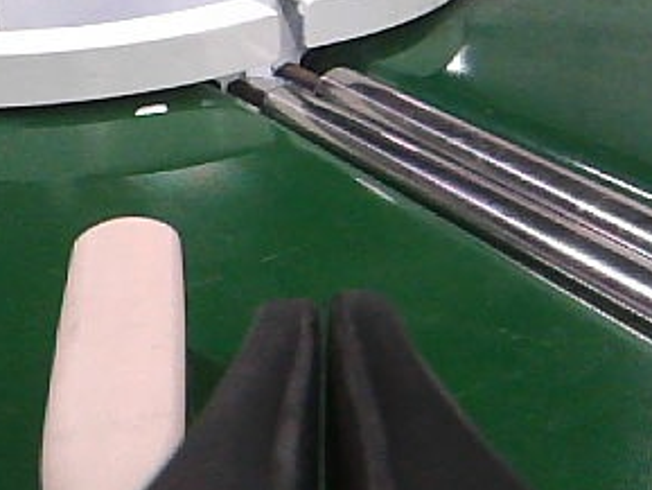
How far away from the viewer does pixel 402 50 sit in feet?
2.407

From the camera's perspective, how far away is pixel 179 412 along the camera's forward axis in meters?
0.304

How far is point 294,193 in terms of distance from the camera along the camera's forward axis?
1.773 feet

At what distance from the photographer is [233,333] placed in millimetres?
437

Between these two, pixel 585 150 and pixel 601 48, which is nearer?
pixel 585 150

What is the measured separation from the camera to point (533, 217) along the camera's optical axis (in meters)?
0.519

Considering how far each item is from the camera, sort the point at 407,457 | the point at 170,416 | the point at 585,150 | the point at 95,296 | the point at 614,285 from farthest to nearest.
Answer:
the point at 585,150
the point at 614,285
the point at 95,296
the point at 170,416
the point at 407,457

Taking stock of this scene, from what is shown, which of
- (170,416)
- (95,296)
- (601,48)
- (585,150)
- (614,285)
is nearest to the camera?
(170,416)

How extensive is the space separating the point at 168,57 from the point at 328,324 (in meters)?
0.543

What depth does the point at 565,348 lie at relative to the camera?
429mm

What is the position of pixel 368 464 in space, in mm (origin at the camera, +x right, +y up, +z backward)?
(3, -16, -87)

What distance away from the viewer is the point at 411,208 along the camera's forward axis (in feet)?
1.728

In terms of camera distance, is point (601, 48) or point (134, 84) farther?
point (601, 48)

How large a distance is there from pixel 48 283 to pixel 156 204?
0.260 feet

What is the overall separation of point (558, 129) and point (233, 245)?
0.219 meters

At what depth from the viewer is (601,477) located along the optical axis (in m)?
0.368

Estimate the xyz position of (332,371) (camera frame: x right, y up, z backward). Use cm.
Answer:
(0.1, -1.1, -10.4)

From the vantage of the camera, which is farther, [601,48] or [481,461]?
[601,48]

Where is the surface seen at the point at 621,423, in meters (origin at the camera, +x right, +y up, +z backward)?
(0.100, -0.060, -0.391)

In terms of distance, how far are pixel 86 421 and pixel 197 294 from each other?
16.8 cm

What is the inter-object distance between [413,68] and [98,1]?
1.829 feet

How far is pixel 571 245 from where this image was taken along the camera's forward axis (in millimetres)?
496

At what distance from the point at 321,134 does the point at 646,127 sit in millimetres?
181
